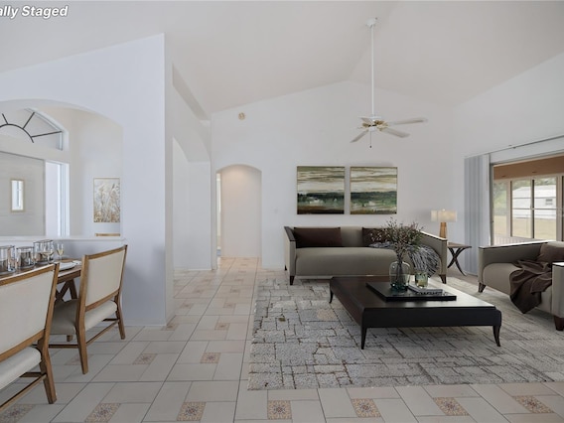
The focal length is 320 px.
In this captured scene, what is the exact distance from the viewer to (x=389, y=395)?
2.09 metres

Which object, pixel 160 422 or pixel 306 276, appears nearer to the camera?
pixel 160 422

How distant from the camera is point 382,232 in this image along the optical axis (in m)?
5.73

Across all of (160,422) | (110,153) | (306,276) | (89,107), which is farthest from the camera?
(110,153)

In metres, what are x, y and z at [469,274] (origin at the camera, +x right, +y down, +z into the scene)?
(3.30, 1.11, 5.72)

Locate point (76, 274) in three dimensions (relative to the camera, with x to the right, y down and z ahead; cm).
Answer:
(-162, 50, 244)

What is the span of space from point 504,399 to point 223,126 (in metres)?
5.61

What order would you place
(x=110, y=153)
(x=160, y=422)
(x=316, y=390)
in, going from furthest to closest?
(x=110, y=153)
(x=316, y=390)
(x=160, y=422)

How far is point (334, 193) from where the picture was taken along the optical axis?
6.24 m

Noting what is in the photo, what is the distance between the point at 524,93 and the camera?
15.3 ft

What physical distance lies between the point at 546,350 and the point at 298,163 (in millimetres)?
4524

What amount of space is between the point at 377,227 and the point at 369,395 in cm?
421

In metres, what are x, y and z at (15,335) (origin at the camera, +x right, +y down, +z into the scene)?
(-1.40, 0.65, 1.60)

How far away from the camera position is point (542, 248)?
429cm

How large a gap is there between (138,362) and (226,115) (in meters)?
4.80

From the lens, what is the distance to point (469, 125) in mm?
5898

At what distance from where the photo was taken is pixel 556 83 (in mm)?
4202

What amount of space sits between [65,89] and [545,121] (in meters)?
5.86

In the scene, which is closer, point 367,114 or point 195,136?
point 195,136

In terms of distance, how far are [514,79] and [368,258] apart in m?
3.41

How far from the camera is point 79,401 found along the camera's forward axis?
196 centimetres

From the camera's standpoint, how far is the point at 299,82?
18.9 ft
